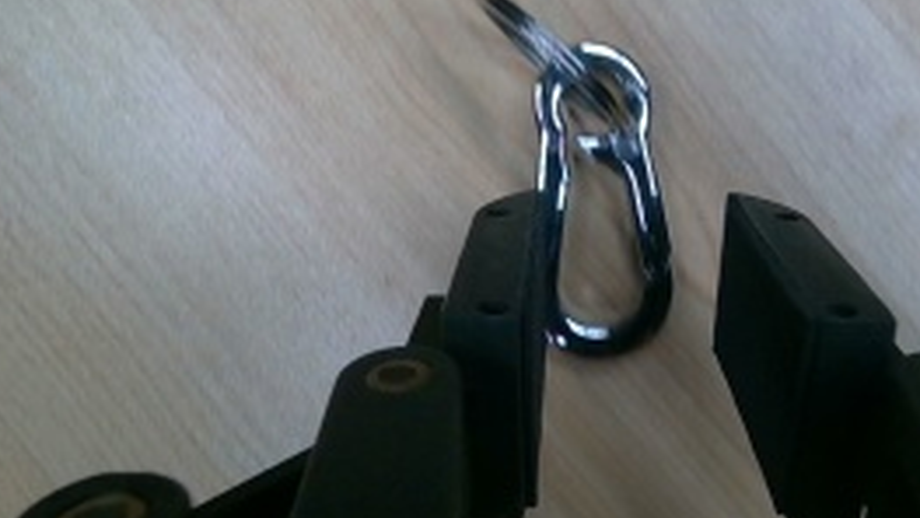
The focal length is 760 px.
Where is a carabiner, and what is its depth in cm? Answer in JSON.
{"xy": [592, 78], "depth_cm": 12.3}
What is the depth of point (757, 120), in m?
0.12
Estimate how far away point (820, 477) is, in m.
0.08
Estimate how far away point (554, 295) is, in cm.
12.3
